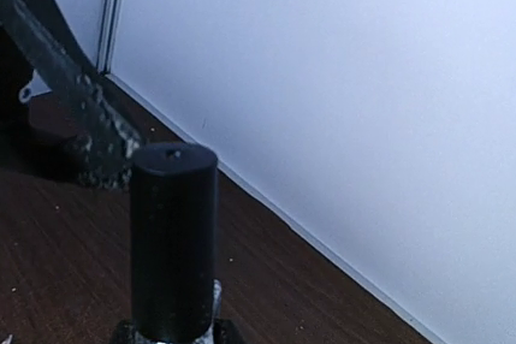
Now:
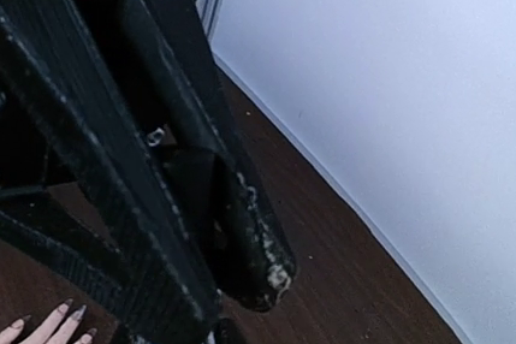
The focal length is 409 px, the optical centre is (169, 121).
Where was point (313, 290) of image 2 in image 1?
[238, 291]
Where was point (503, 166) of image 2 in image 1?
[409, 142]
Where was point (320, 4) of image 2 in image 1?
[210, 13]
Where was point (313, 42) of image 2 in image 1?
[207, 52]
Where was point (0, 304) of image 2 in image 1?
out of view
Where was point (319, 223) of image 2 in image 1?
[235, 225]
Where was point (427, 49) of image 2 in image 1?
[318, 43]
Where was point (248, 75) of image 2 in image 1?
[149, 92]
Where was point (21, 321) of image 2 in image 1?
out of view
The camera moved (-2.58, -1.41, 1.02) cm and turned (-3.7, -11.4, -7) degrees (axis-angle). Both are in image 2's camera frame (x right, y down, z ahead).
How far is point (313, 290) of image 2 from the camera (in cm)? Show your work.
In image 1: (238, 291)
Lens distortion: too large to triangulate
Estimated depth ~ 50.3 cm
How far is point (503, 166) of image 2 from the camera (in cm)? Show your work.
In image 1: (409, 142)
Lens distortion: too large to triangulate
Estimated depth ~ 41.9 cm
